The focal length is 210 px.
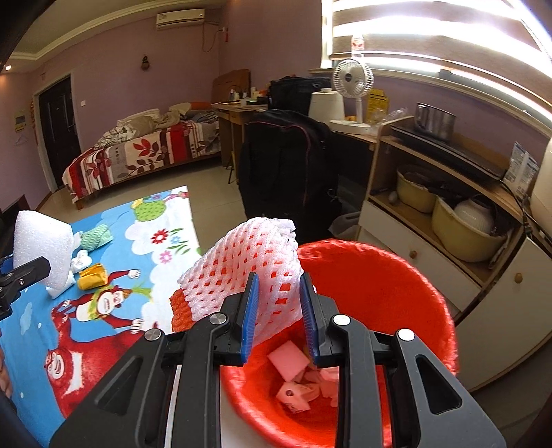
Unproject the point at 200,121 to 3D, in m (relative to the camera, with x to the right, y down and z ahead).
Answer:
(-0.868, -1.188, 2.051)

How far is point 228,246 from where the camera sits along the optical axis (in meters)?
0.146

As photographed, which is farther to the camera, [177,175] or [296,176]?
[177,175]

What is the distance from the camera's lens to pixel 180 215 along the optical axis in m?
0.411

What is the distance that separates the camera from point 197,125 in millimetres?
1910

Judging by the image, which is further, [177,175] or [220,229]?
[177,175]

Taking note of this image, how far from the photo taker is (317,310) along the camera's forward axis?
85mm

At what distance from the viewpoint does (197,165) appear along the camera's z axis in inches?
90.28

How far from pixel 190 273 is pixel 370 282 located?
24.1cm

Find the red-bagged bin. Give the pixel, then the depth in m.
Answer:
[396, 269], 0.247 m

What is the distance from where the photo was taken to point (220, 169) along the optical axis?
2.171 metres

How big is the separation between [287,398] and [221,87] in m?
3.204

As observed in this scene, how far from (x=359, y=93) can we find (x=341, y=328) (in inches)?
31.66

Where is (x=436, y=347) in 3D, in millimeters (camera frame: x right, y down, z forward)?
(176, 134, 158)

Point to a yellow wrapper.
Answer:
(91, 275)

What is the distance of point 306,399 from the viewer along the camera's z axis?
0.971 feet

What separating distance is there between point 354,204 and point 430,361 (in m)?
1.070

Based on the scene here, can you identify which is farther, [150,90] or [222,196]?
[150,90]

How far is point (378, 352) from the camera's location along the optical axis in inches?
2.45
